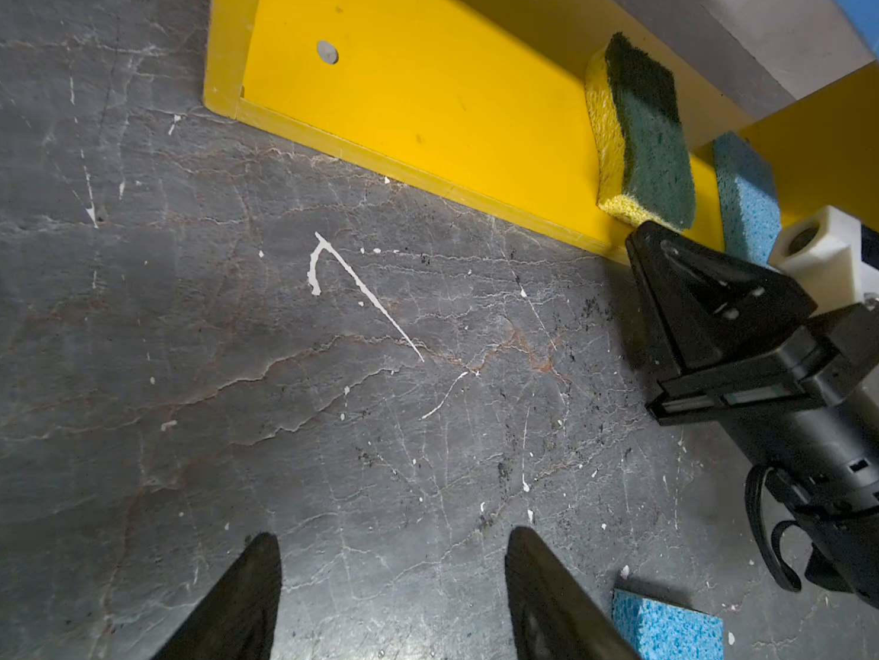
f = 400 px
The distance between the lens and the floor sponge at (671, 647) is 202 millimetres.
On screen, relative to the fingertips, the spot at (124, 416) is higher.
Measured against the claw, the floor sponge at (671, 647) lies right.
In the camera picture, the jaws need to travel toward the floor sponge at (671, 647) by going down.
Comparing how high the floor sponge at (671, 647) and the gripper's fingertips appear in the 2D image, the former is lower.
